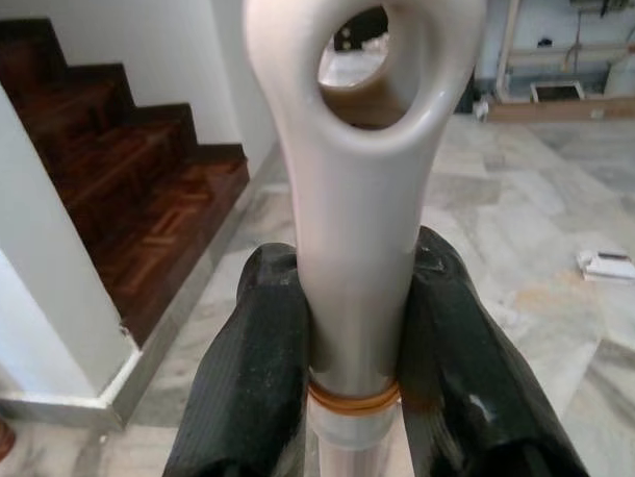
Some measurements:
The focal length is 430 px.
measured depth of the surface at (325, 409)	0.092 m
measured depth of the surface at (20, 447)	0.947 m
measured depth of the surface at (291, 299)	0.072 m
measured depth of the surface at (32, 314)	0.824 m
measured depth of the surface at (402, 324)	0.082 m
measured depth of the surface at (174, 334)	1.163 m
